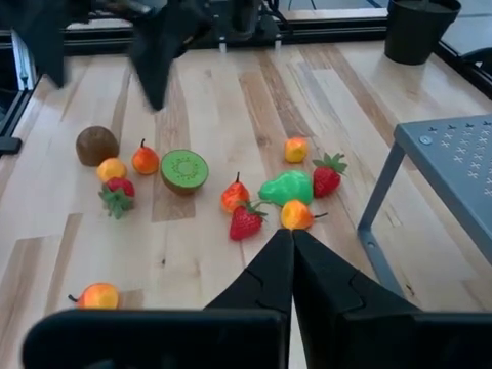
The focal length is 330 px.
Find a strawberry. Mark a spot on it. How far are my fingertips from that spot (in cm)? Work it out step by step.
Where the fingertips would meet: pixel (293, 242), depth ~ 10.9 cm
Strawberry: pixel (329, 169), depth ~ 37.7 cm
Ahead = object depth - fingertip depth = 37.7 - 10.9 = 26.8 cm
Right of the fingertips ~ 6.7 cm
Down from the fingertips ~ -3.7 cm
Distance = sqrt(ahead**2 + right**2 + down**2) = sqrt(26.8**2 + 6.7**2 + (-3.7)**2) = 27.9 cm
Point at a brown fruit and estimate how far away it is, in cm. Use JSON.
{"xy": [97, 145], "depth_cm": 39.4}
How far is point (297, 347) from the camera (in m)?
0.269
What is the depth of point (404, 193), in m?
0.393
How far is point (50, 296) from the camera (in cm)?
29.0
